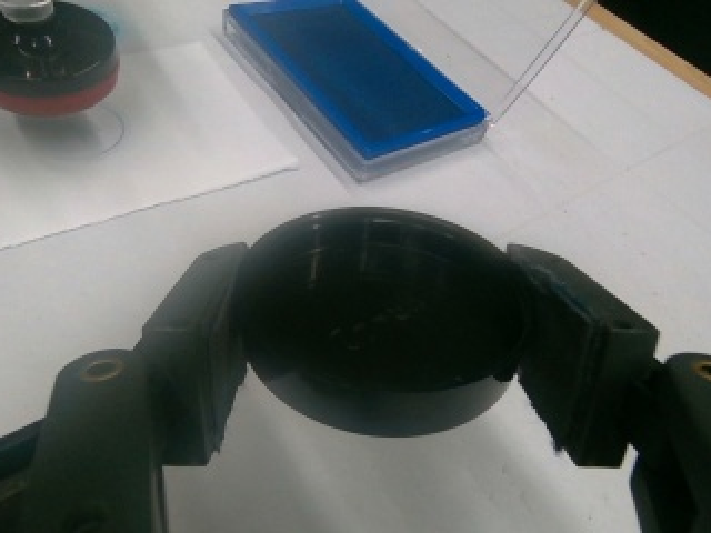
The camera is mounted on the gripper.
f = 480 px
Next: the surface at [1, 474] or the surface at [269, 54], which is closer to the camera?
The surface at [1, 474].
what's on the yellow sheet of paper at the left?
The sheet at the left is white, not yellow, and a round black and red object is over it.
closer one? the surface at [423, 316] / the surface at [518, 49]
The surface at [423, 316].
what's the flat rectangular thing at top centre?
It looks like a blue ink pad in a clear plastic case with its lid open.
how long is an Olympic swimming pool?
An Olympic swimming pool is 50 metres long.
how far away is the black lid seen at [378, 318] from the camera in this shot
0.101 metres.
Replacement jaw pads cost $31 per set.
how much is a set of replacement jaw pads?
$31 per set
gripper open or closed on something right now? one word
Closed
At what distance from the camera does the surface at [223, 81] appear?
0.248 metres.
